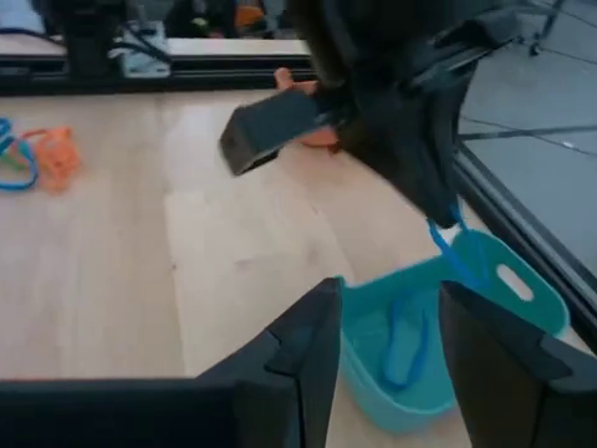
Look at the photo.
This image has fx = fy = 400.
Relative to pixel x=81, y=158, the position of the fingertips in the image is lower.
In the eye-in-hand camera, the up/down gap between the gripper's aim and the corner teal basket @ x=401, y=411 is 10.9 cm down.
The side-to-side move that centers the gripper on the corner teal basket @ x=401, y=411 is 1.3 cm to the right.
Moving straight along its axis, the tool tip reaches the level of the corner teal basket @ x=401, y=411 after 6.6 cm.
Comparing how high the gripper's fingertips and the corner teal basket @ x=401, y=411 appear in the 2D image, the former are higher.
